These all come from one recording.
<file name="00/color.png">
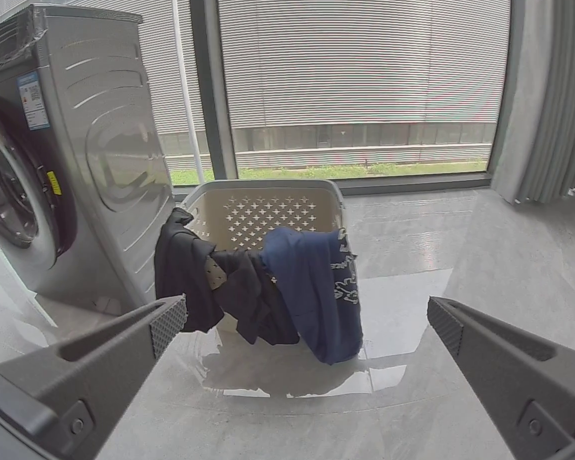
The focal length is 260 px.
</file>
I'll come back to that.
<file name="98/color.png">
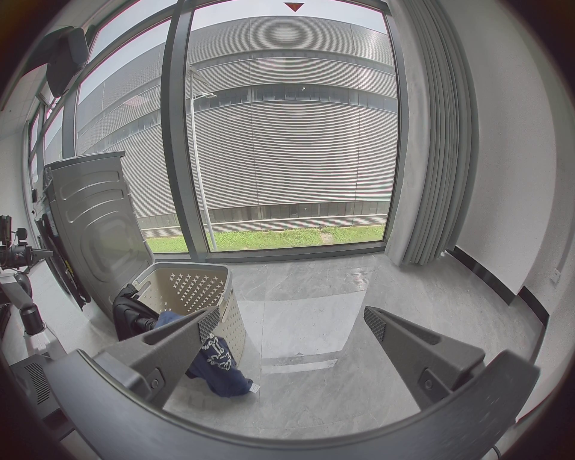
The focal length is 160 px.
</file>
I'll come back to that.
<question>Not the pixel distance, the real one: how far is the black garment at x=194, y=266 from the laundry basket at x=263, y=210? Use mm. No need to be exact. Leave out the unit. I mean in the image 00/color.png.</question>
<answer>292</answer>
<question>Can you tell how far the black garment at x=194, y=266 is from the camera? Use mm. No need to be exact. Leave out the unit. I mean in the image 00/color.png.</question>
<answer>503</answer>
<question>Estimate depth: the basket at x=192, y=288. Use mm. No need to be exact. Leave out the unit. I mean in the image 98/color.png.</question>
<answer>555</answer>
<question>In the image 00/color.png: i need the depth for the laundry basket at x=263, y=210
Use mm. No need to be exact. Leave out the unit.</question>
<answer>740</answer>
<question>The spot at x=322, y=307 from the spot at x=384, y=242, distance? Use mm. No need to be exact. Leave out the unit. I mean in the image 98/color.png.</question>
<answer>834</answer>
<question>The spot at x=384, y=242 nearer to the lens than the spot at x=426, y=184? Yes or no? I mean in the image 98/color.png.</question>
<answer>No</answer>
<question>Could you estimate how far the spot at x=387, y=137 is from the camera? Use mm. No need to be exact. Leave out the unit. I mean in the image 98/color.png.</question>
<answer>872</answer>
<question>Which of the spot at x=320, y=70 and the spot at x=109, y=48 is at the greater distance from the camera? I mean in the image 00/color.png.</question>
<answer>spot at x=320, y=70</answer>
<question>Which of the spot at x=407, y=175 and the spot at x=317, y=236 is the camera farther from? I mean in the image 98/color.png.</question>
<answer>spot at x=317, y=236</answer>
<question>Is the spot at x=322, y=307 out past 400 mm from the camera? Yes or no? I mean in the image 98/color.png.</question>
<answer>Yes</answer>
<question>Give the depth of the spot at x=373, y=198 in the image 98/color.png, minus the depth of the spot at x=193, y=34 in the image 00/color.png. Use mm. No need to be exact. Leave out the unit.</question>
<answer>296</answer>
